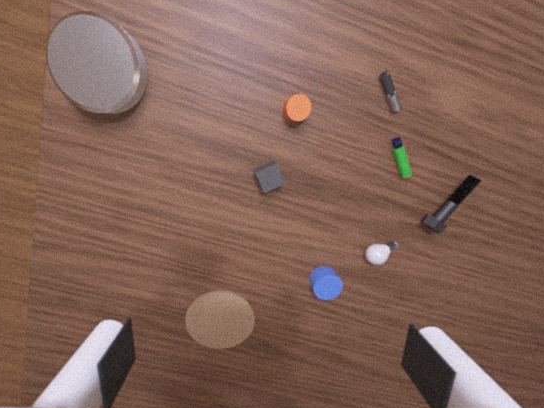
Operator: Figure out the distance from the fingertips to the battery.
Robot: 30.8 cm
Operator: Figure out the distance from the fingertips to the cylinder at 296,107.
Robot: 24.9 cm
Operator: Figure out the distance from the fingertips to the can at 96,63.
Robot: 28.4 cm
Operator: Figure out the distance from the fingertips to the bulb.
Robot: 29.4 cm
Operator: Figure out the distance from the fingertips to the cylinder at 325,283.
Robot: 27.8 cm
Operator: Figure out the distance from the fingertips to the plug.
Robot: 30.4 cm
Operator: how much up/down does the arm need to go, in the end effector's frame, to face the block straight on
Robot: 3.9 cm up
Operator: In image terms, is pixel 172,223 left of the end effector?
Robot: yes
